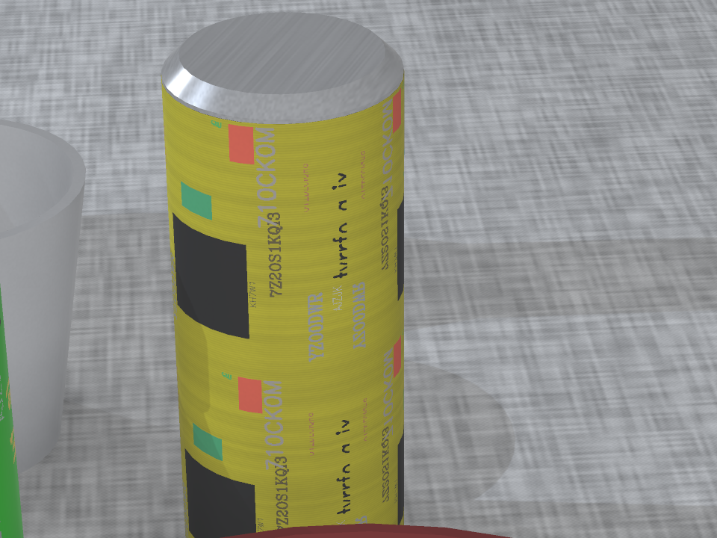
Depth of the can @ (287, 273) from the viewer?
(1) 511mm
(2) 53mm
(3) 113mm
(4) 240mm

(1)

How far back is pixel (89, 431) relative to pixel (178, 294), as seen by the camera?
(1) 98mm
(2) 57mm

(1)

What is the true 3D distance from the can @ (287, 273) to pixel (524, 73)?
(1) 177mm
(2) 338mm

(2)

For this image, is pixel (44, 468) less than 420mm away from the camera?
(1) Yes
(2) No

(2)

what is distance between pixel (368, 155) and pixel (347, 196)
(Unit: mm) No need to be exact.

10mm.

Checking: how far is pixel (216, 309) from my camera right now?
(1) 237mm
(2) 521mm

(2)

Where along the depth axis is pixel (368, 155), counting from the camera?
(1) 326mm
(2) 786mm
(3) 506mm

(3)

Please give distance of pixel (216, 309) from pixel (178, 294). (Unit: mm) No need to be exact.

15mm.

